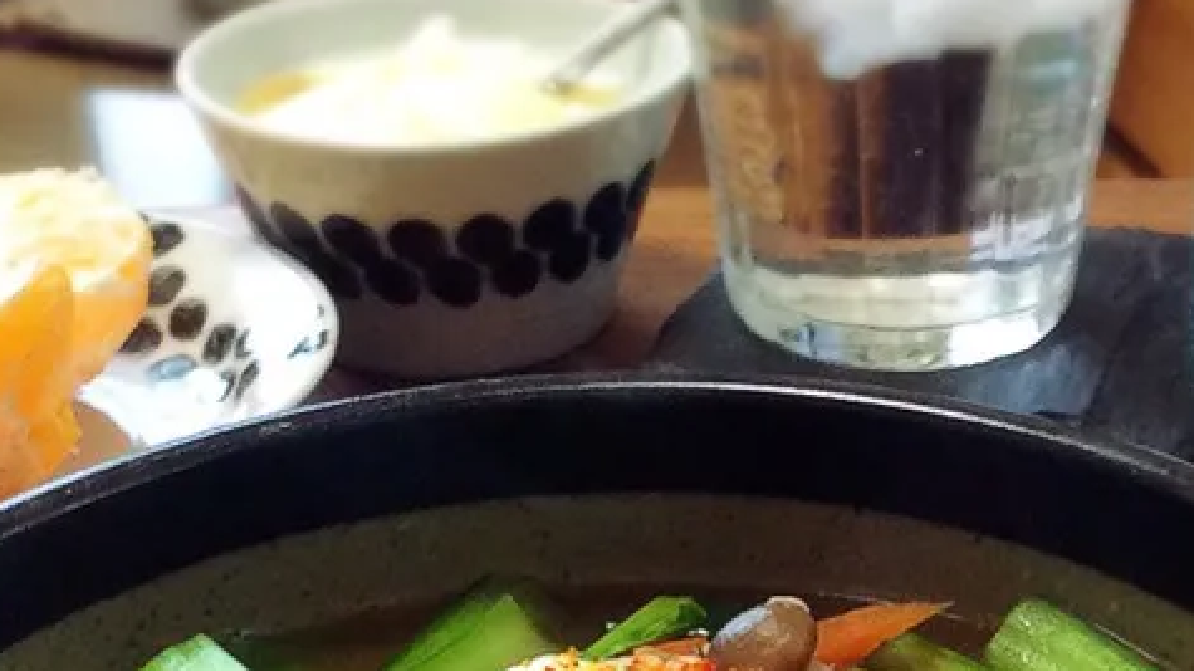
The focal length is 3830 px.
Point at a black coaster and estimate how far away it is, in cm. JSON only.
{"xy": [1051, 378], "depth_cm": 60.6}
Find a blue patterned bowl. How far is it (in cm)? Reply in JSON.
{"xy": [443, 202], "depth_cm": 61.7}
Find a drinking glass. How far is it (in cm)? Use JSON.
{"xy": [903, 33], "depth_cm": 62.0}
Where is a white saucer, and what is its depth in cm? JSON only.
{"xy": [142, 398], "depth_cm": 61.3}
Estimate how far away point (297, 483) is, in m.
0.46
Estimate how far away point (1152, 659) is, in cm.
45.7
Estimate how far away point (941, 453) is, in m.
0.46
